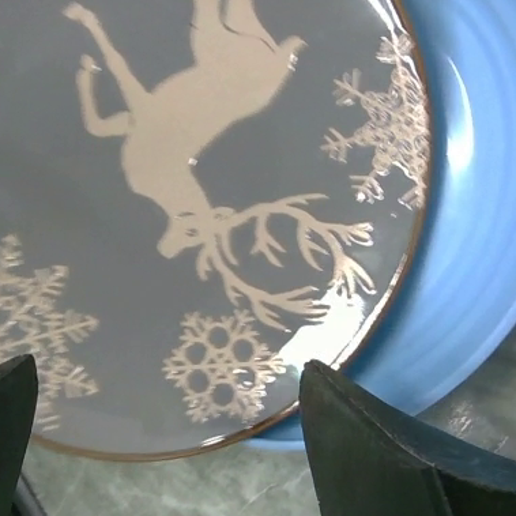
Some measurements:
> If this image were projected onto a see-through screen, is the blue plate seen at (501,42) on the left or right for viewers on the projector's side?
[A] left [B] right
B
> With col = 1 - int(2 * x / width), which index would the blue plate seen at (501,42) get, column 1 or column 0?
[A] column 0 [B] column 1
A
